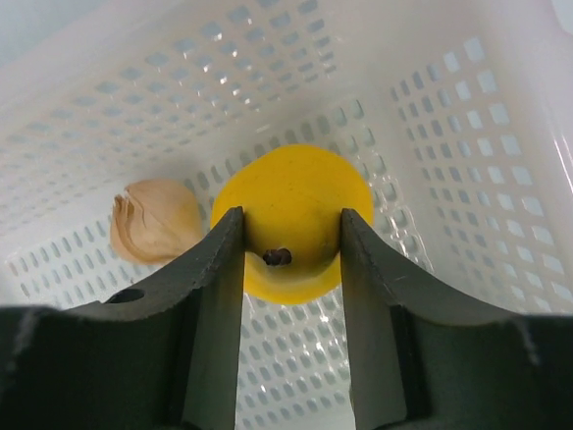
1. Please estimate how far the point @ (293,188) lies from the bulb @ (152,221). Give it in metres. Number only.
0.092
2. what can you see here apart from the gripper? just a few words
white perforated basket, yellow rounded produce, beige bulb
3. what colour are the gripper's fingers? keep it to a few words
black or dark grey
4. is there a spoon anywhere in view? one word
no
